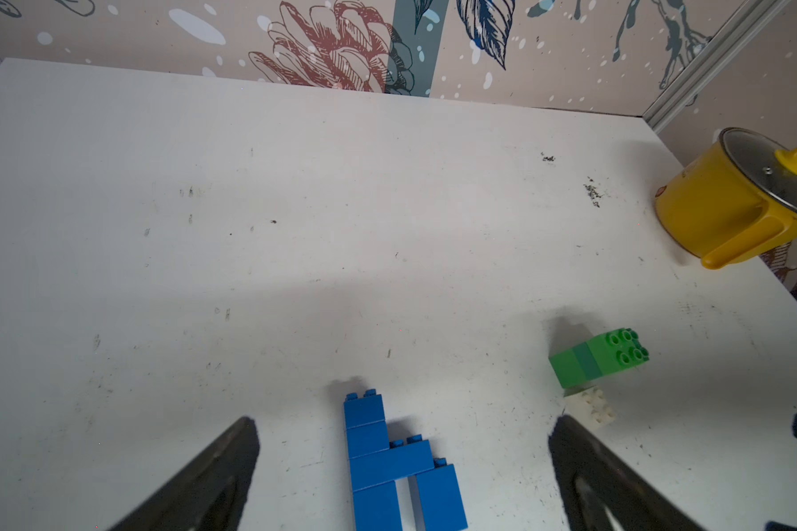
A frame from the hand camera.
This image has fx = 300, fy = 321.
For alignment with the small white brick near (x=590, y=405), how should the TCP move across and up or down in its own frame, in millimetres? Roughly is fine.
right by 186, down by 167
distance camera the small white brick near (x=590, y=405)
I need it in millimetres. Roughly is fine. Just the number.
297
